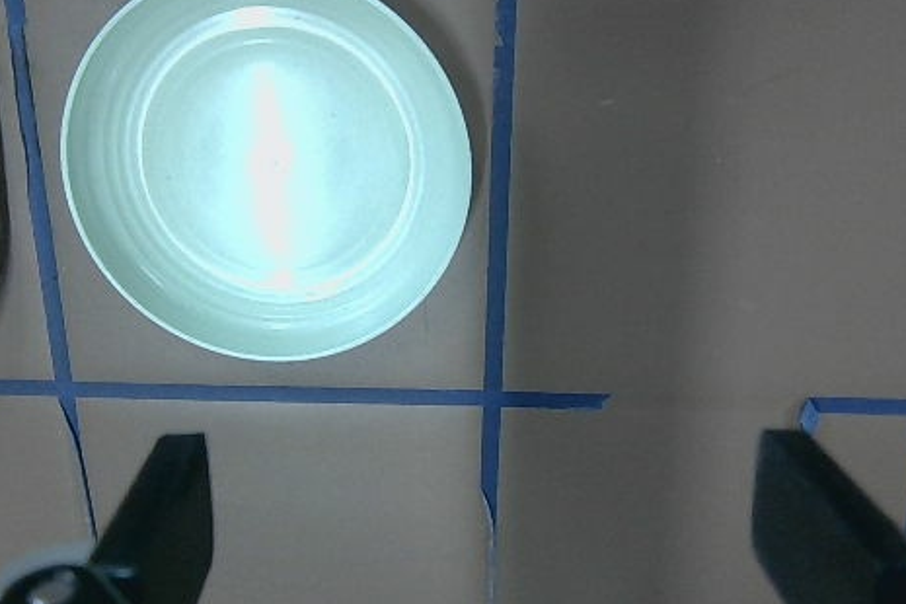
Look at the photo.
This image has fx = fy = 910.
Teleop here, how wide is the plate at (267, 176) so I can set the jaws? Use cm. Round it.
20 centimetres.
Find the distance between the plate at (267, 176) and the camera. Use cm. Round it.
45 centimetres.
